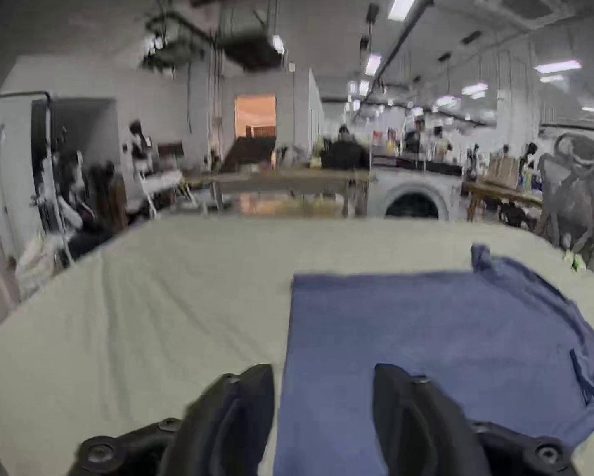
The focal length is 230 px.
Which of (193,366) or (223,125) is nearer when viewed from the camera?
(193,366)

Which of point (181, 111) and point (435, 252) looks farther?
point (181, 111)

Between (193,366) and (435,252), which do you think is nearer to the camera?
(193,366)

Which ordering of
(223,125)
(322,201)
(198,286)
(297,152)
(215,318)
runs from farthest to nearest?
(223,125) > (322,201) > (297,152) > (198,286) > (215,318)

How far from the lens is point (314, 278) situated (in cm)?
46.0

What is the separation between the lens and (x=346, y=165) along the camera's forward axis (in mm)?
1176

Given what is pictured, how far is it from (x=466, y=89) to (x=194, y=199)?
851.1 centimetres

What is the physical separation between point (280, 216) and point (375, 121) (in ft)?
24.265

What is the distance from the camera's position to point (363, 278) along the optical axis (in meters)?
0.467

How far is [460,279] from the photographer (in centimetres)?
44.0

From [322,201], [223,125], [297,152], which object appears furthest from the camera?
[223,125]

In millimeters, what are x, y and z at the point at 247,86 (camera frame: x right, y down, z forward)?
(-1354, -3987, 5350)

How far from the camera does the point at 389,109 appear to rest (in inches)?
261.49

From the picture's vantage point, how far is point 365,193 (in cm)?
131.8

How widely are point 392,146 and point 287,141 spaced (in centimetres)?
499.3

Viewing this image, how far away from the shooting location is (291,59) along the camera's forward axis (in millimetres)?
5976

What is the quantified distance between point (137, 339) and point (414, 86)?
8.943 meters

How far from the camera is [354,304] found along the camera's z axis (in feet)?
1.291

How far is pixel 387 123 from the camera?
6830 millimetres

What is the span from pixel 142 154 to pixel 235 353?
3.706 metres

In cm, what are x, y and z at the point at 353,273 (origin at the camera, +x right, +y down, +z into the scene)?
(12.1, 7.7, 49.2)

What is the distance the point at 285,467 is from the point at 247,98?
676.9 cm

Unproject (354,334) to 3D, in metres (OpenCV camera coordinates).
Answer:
(0.084, 0.142, 0.321)
